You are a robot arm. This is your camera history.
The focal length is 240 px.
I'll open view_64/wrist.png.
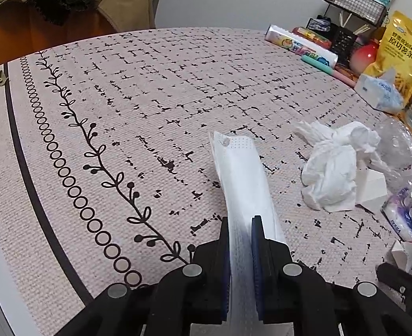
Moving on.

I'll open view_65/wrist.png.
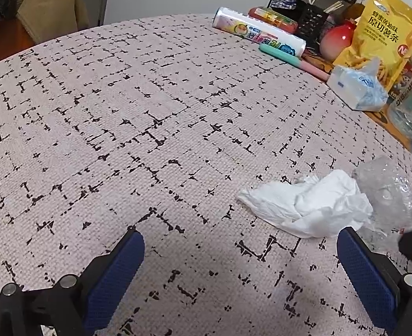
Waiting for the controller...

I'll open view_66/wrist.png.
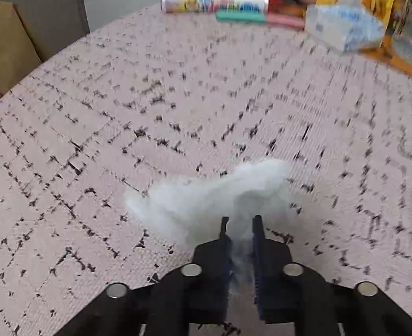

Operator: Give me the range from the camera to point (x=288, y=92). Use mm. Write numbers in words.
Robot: two hundred thirty-six millimetres
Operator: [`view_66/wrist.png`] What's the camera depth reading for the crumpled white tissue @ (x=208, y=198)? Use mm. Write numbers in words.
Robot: one hundred sixty-three millimetres
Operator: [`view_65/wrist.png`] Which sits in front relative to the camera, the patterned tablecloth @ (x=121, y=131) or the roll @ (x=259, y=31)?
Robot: the patterned tablecloth
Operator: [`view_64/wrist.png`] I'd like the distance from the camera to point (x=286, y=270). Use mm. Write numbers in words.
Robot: seventy-four millimetres
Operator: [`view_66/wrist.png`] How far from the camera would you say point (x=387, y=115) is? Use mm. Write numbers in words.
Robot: two hundred sixteen millimetres
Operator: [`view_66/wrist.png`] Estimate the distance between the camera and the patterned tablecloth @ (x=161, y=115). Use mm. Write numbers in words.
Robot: two hundred nineteen millimetres
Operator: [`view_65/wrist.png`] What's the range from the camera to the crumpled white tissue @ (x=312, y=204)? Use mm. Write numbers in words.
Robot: one hundred sixty-two millimetres
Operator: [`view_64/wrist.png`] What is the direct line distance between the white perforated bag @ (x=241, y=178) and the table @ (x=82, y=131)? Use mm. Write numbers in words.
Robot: one hundred fifty-three millimetres
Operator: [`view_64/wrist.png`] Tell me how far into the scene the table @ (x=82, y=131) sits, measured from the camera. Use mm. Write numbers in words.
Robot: two hundred one millimetres
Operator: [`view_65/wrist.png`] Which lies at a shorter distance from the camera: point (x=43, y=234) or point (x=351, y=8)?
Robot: point (x=43, y=234)
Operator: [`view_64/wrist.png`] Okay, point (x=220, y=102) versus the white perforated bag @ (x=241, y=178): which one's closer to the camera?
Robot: the white perforated bag @ (x=241, y=178)
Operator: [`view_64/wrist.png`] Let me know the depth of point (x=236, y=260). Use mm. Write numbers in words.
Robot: one hundred twenty millimetres
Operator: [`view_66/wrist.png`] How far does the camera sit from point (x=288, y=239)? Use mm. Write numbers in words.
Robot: one hundred forty-four millimetres
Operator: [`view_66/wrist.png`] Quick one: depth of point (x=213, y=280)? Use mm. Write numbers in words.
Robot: seventy-eight millimetres
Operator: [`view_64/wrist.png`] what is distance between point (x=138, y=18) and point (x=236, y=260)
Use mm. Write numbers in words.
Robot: six hundred fifty-four millimetres
